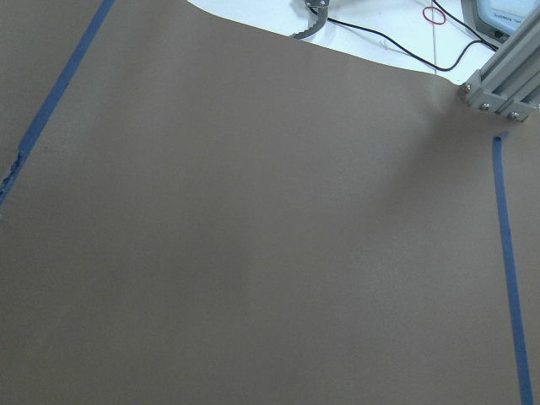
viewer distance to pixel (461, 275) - 12.5 inches.
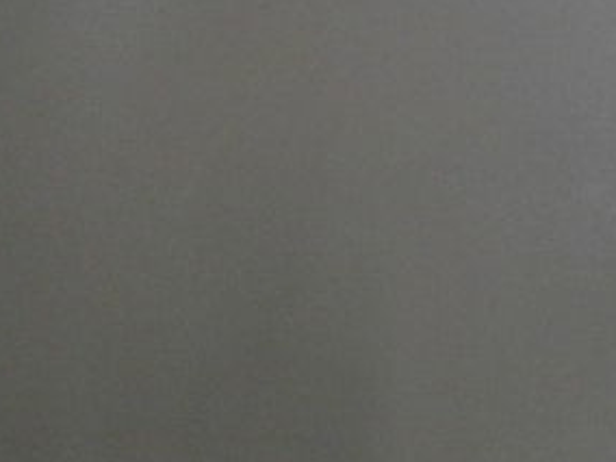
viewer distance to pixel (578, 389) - 11.4 inches.
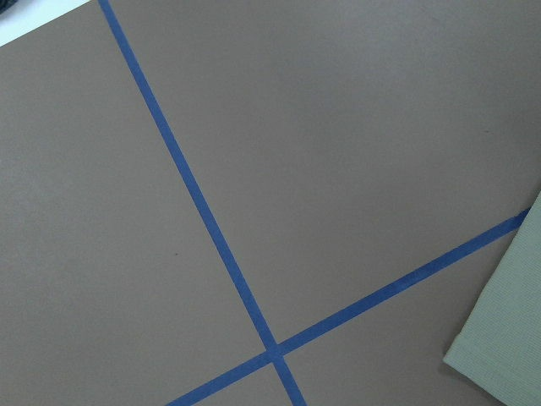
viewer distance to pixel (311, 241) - 13.5 inches.
